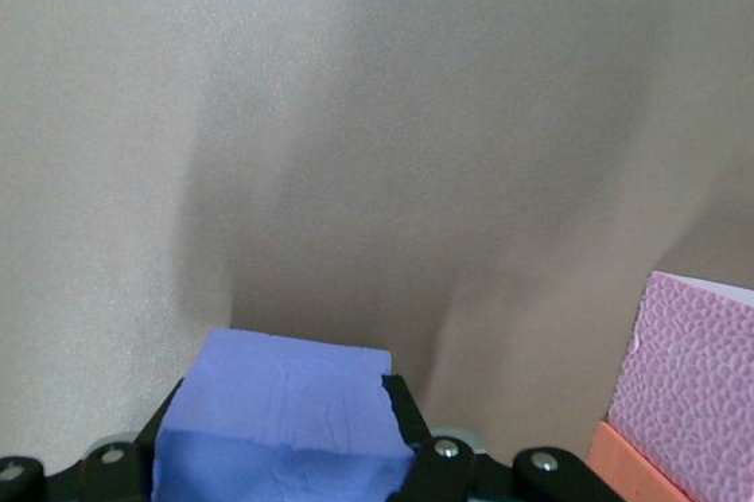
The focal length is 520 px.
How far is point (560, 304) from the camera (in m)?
0.188
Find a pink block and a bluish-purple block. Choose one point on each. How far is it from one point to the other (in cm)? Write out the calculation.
Pink block: at (683, 399), depth ≈ 16.3 cm
Bluish-purple block: at (279, 432), depth ≈ 12.2 cm
Gap across the image ≈ 12.4 cm
Depth gap = 16.3 - 12.2 = 4.1 cm
Total distance = √(gap across the image² + depth gap²) = √(12.4² + 4.1²) = 13.1 cm
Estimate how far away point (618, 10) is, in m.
0.176
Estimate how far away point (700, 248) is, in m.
0.188
